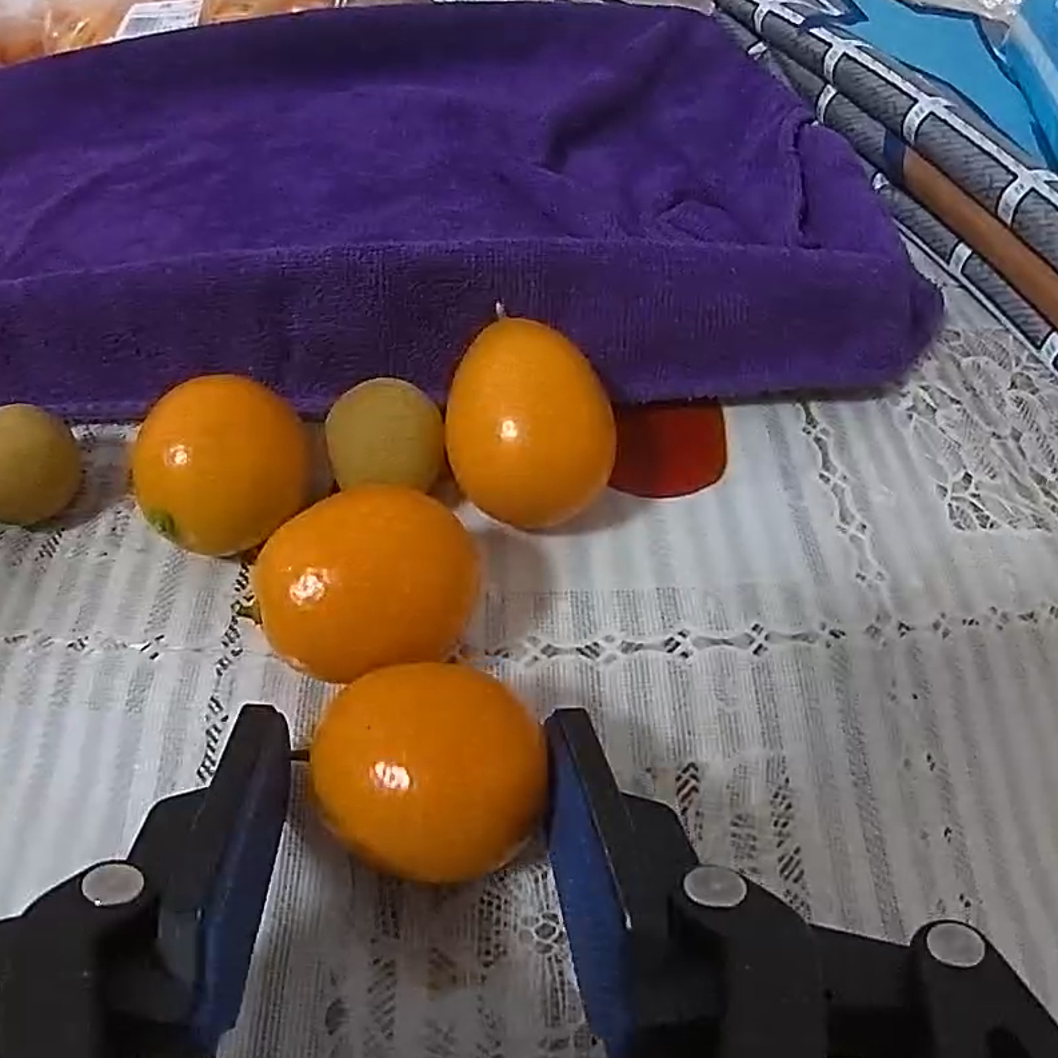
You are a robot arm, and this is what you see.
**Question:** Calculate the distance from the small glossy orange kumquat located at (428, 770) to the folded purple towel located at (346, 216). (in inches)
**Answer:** 7 in

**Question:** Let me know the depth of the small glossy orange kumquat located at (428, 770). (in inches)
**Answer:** 4 in

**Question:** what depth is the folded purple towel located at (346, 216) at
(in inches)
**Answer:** 9 in

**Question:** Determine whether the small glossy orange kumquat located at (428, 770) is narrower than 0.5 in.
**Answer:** no

